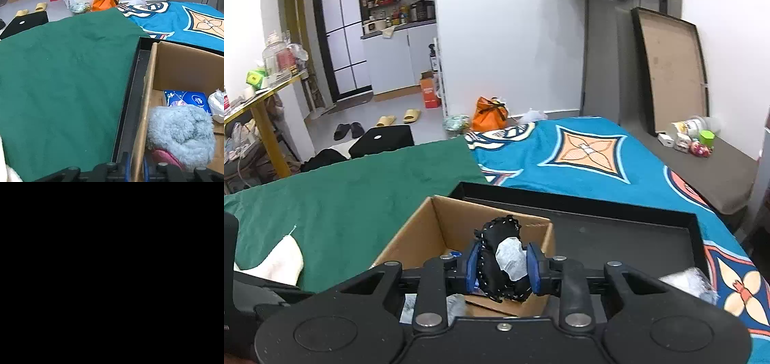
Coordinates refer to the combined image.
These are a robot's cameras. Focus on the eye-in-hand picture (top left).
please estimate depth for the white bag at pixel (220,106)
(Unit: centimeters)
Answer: approximately 21.3cm
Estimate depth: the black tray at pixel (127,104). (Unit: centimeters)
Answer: approximately 26.5cm
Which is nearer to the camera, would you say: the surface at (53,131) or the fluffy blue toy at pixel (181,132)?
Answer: the fluffy blue toy at pixel (181,132)
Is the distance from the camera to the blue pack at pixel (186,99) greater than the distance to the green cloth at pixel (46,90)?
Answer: no
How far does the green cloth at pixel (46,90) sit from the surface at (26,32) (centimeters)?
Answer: approximately 25.6cm
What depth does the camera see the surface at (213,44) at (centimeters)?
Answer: approximately 40.2cm
